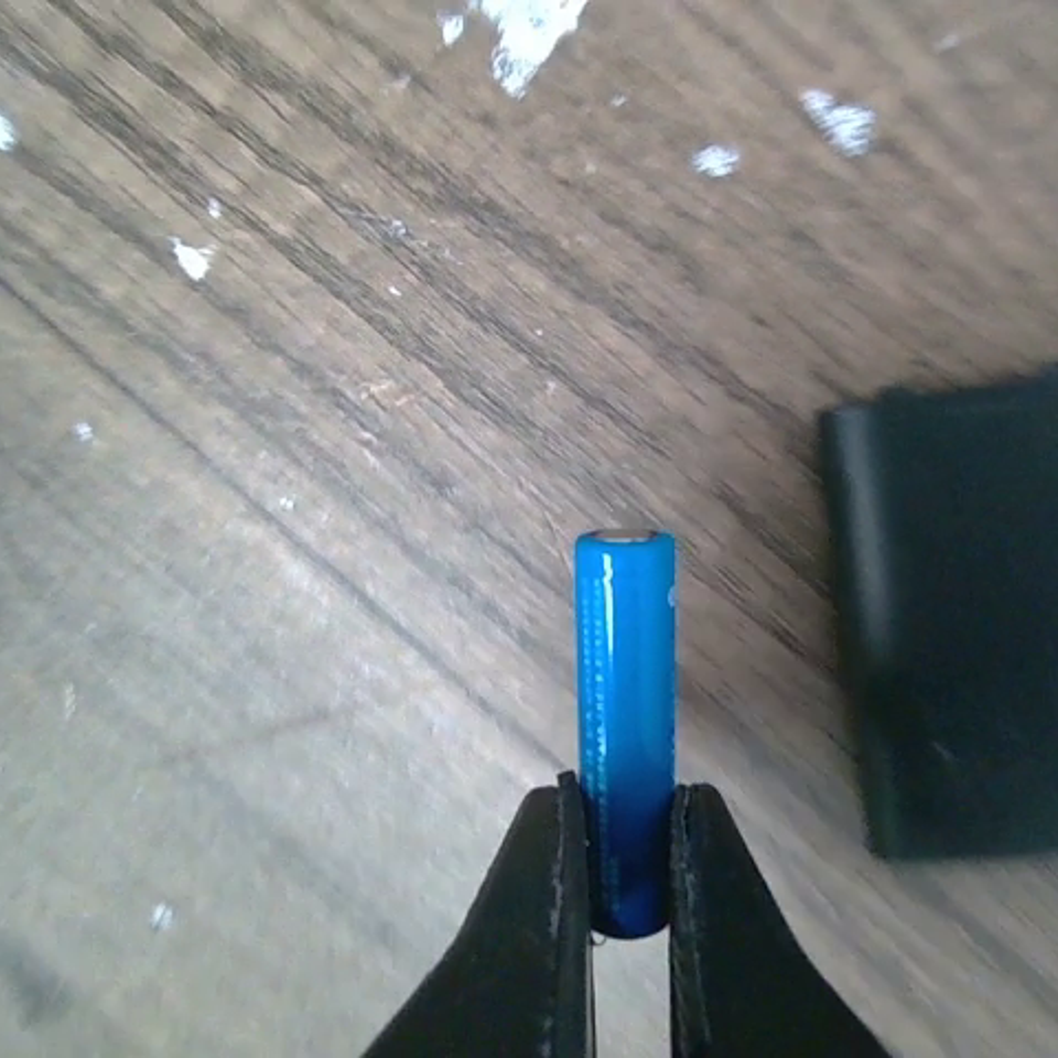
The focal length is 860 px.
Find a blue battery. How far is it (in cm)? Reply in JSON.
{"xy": [624, 571], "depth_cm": 8.3}
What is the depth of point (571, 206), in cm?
11.4
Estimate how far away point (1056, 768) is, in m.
0.110
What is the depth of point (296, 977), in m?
0.136
